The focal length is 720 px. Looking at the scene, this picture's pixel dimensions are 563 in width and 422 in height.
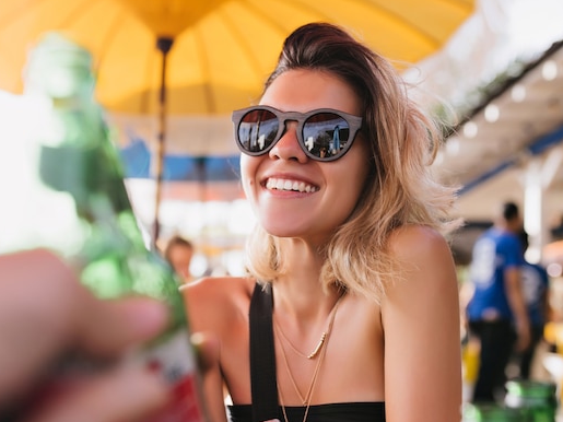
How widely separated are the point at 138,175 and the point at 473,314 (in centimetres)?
445

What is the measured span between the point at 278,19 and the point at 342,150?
6.74ft

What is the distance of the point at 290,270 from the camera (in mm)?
1533

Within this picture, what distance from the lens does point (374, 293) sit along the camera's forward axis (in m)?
1.38

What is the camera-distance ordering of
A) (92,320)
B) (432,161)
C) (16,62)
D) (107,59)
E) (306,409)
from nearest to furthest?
(92,320)
(306,409)
(432,161)
(16,62)
(107,59)

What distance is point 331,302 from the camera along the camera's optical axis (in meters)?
1.52

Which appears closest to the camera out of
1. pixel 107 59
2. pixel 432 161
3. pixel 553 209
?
pixel 432 161

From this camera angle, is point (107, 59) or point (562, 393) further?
point (562, 393)

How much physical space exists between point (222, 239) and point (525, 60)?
26.9 ft

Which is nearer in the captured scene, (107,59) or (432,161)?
(432,161)

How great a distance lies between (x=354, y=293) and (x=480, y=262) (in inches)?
186

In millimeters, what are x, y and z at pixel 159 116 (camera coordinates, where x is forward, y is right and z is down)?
(3232, -549, -424)

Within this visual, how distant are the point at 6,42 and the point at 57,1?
29 centimetres

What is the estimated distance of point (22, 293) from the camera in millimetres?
295

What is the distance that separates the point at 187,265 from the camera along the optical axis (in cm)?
480

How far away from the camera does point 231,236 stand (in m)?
13.8

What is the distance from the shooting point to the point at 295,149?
54.2 inches

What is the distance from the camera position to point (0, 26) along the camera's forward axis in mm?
2794

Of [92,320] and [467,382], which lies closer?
[92,320]

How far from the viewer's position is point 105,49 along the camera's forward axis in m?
3.27

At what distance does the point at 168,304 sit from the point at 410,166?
116 cm

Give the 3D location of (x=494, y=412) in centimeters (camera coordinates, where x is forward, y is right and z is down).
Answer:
(97, 28, 27)

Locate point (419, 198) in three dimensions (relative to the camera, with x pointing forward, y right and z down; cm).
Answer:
(154, 29, -3)
